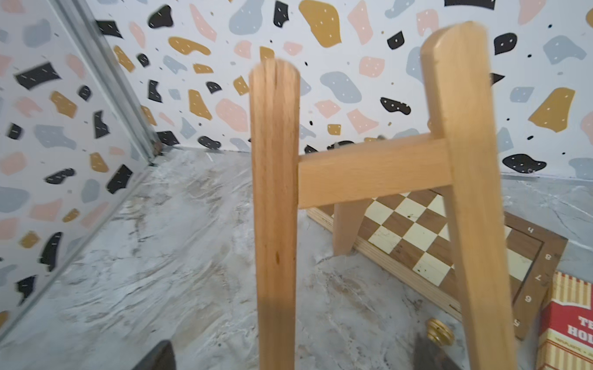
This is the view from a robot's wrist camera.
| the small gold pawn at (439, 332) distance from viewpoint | 9.8in |
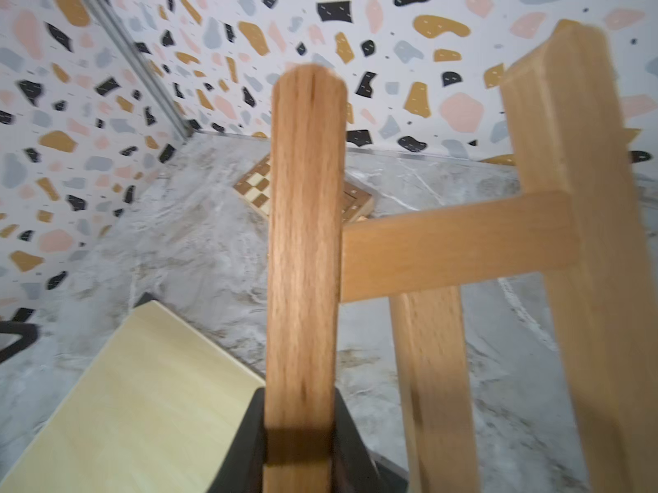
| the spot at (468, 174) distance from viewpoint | 17.1in |
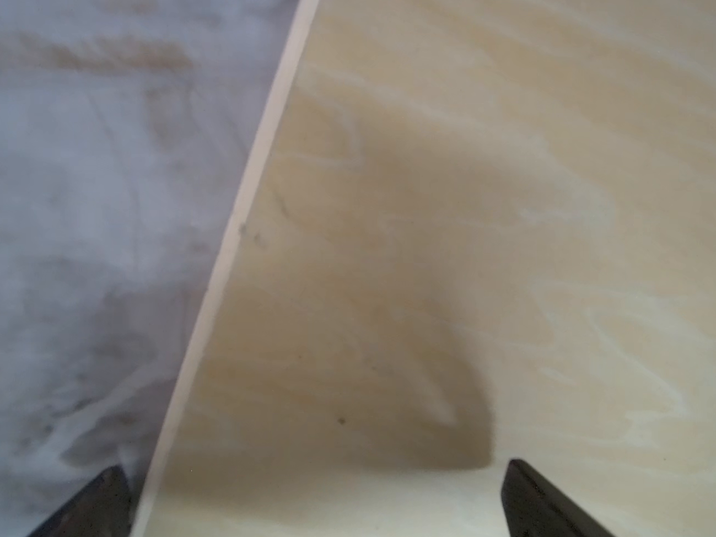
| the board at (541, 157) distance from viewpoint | 3.7in |
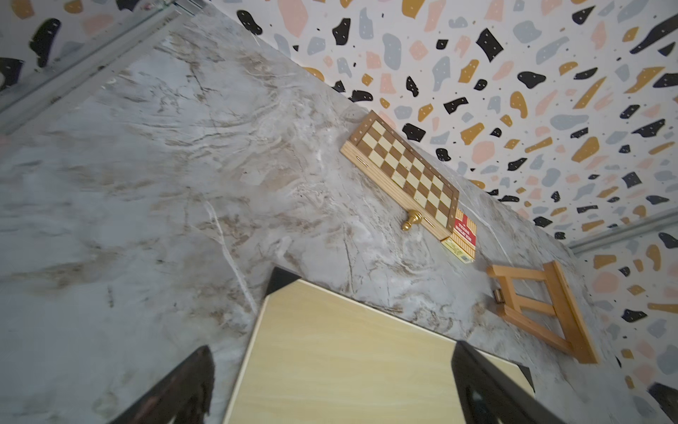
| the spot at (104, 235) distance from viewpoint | 8.3in |
